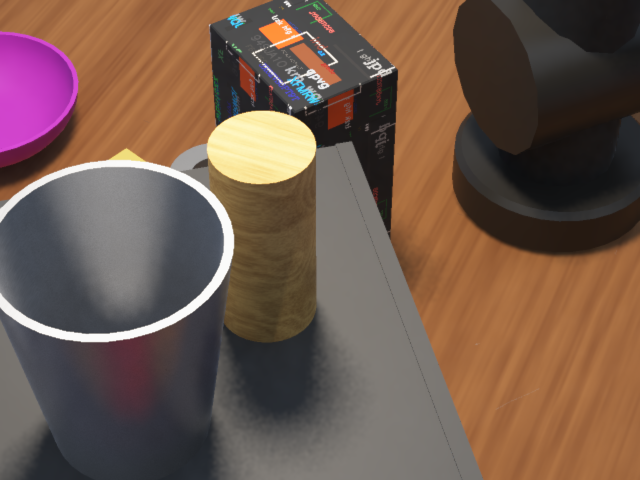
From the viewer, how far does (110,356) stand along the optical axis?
1.558ft

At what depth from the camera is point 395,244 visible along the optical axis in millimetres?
950

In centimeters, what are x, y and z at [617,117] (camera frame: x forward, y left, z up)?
(90.0, -17.7, 7.3)

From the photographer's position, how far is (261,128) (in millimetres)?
550

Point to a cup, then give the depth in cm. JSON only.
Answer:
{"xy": [116, 280], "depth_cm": 55.4}

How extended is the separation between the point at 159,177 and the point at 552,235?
0.453m

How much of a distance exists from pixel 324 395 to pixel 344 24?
32.1cm

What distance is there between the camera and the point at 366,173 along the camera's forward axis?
85.2cm

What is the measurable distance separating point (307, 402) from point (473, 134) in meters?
0.433

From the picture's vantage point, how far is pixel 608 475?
0.827 meters

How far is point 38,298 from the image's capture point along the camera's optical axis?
1.756 feet

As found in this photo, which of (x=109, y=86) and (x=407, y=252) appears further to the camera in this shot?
(x=109, y=86)

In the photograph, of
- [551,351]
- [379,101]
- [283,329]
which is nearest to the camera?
[283,329]

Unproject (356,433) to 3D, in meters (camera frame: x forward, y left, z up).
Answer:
(0.559, -0.013, -0.072)

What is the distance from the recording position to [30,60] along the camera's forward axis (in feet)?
3.426

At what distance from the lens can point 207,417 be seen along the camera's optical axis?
1.790 ft

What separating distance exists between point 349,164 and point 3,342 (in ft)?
0.558

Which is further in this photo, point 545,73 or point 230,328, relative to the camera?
point 545,73
